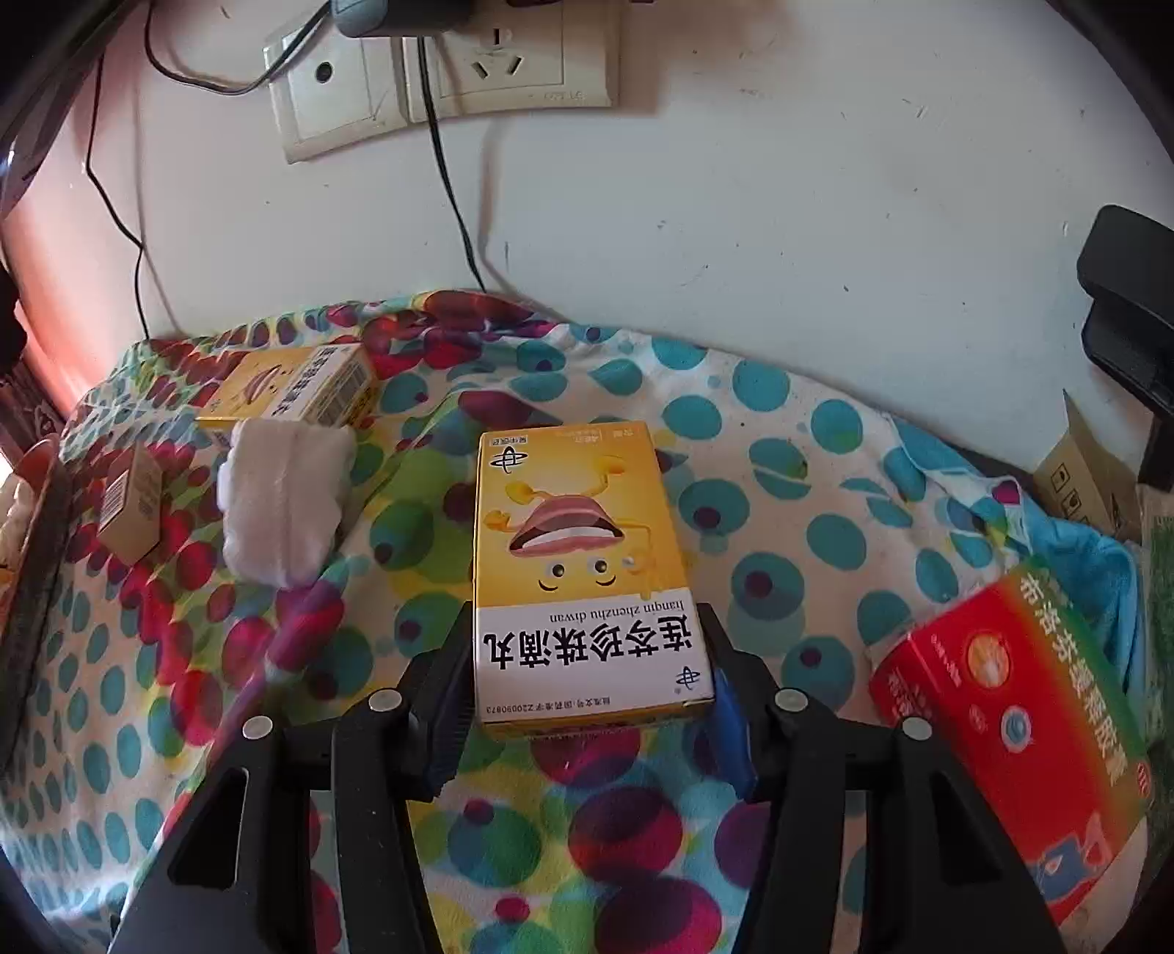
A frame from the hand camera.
where is the polka-dot cloth seen at <813, 521> relative to the yellow box seen at <585, 614> in camera left/right, up/down, forward/back terms? In centimetres, please. A rough figure will do.

8 right, 2 up, 5 forward

Can you tell me if the yellow box seen at <585, 614> is too wide for a gripper that opens to 6 cm?

No.

